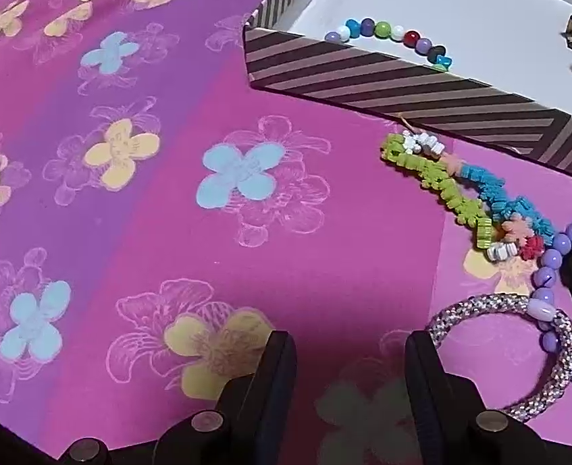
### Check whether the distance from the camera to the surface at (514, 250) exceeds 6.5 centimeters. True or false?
True

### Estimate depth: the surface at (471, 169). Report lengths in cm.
16.5 centimeters

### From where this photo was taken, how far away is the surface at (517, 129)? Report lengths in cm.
16.5 centimeters

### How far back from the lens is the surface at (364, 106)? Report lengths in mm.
192 millimeters

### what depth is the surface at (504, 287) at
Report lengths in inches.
5.9 inches

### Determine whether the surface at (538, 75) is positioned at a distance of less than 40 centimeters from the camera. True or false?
True

